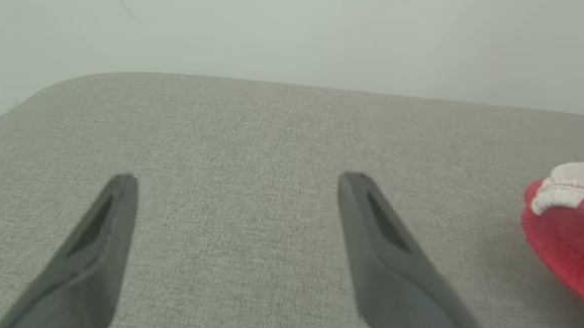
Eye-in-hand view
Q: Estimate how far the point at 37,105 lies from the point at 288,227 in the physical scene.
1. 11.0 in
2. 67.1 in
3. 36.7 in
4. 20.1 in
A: 1
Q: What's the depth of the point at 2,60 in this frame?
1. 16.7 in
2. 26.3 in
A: 2
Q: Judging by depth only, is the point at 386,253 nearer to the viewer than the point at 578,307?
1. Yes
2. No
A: 1
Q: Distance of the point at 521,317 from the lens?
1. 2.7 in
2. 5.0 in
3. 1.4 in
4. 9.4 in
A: 4
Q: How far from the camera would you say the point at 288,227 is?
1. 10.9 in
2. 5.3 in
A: 1
